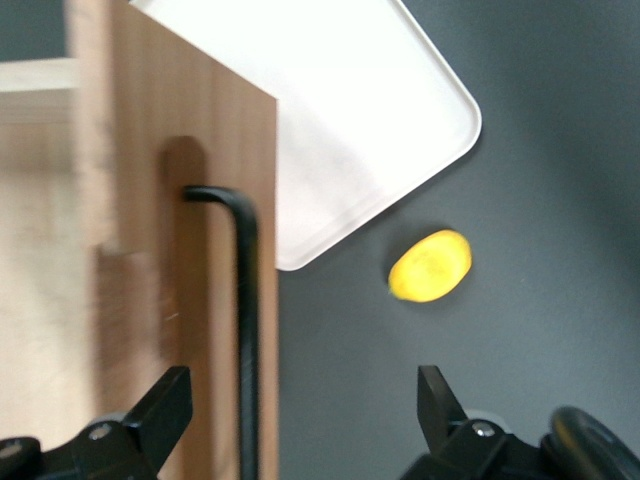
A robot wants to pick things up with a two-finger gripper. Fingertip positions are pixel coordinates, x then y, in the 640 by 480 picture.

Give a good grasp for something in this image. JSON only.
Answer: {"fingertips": [[405, 236], [454, 294]]}

